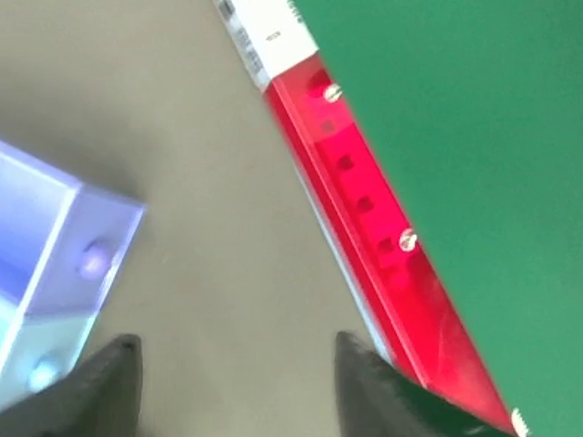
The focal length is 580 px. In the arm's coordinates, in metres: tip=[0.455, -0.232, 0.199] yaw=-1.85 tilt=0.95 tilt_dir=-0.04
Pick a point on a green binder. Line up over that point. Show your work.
Green binder: pixel (510, 54)
Going straight down, the gripper lands at: (345, 317)
Gap right in the picture: about 0.083 m
Gap up in the picture: about 0.122 m
Picture right, in the arm's axes = (cos(yaw), sin(yaw)) = (cos(-1.85), sin(-1.85)) = (-0.276, -0.961)
Picture up, in the arm's axes = (-sin(yaw), cos(yaw)) = (0.961, -0.276)
Move = gap right * picture right + gap up * picture up = 0.083 * (-0.276, -0.961) + 0.122 * (0.961, -0.276) = (0.094, -0.113) m
Target = tip + move = (0.455, -0.232) + (0.094, -0.113) = (0.549, -0.345) m
Length of the move = sqrt(0.094^2 + (-0.113)^2) = 0.147 m
Lined up to begin with (within 0.02 m)? 0.147 >= 0.02, so no
